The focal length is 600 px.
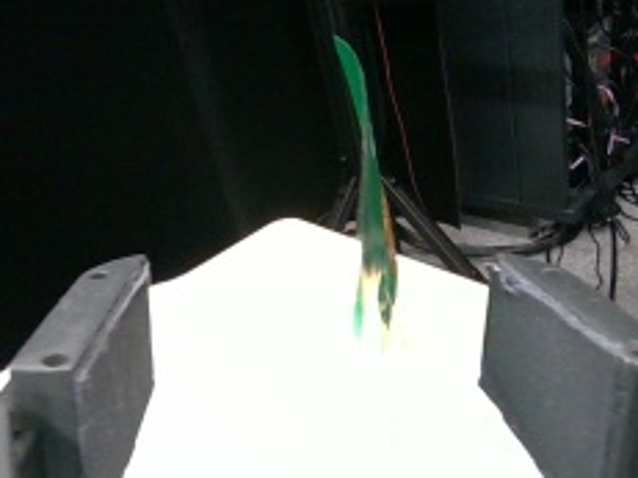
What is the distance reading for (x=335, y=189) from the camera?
1.711 m

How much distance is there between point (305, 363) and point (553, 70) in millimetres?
1328

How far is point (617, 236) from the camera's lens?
166.7cm

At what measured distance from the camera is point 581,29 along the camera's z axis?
5.317 ft

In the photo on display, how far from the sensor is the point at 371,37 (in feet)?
5.007

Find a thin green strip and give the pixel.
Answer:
[371,236]

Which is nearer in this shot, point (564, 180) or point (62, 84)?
point (62, 84)

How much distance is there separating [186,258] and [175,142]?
27.9 cm

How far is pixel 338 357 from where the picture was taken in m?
0.418

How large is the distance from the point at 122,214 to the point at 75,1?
43.6cm

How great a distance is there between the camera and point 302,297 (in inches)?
19.23

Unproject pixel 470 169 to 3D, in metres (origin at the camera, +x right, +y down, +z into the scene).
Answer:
(0.436, -0.199, 1.794)

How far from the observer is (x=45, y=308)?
121.6cm

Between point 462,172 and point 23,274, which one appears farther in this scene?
point 462,172

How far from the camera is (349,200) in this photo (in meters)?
1.569

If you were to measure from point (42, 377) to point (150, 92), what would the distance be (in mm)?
1292

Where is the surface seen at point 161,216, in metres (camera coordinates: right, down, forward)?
(-0.363, -0.050, 1.355)

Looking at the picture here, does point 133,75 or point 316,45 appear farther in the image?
point 316,45
